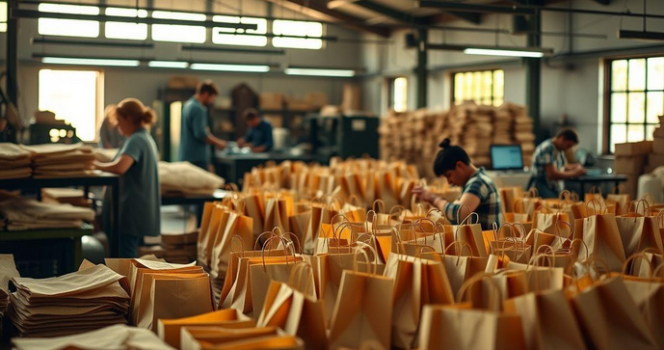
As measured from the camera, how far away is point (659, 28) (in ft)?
26.3

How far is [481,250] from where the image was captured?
3.66 m

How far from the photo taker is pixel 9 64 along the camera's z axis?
794 centimetres

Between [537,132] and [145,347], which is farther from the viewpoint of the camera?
[537,132]

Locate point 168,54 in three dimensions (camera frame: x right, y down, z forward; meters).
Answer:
(-3.30, -2.42, 15.67)

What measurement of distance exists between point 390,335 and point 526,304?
1.68ft

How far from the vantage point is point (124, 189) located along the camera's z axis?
5.54 meters

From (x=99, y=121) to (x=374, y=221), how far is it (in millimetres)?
12372

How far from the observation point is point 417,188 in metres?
4.91

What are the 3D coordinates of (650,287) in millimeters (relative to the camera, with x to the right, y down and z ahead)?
(1091, 386, 2664)

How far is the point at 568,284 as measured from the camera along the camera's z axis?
8.86ft

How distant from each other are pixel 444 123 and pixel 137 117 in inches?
279

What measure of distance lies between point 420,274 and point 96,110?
1351 centimetres

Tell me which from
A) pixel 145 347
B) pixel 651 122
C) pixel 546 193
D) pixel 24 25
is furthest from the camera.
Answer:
pixel 24 25

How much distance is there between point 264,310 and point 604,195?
7721mm

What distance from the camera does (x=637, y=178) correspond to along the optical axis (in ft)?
26.5

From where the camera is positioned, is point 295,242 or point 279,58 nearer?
point 295,242

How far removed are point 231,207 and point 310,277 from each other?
2.36 meters

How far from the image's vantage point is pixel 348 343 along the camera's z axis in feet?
8.34

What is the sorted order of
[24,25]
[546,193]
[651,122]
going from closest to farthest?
[546,193] → [651,122] → [24,25]

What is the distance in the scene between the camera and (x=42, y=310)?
2.90 metres

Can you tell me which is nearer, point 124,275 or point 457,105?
point 124,275

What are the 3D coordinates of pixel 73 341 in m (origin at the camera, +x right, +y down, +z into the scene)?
(-0.76, 0.49, 2.28)
